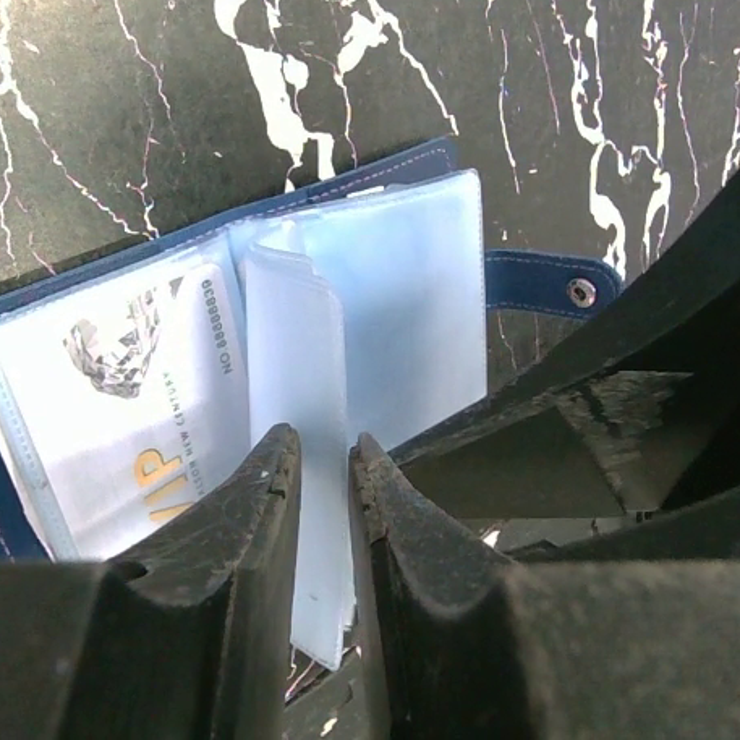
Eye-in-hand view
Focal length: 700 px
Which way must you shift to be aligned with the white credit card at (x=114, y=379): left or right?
Left, I think.

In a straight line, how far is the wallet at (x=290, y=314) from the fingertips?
It measures 2.8 centimeters.

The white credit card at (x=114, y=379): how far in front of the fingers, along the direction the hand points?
Still 1.2 centimeters.

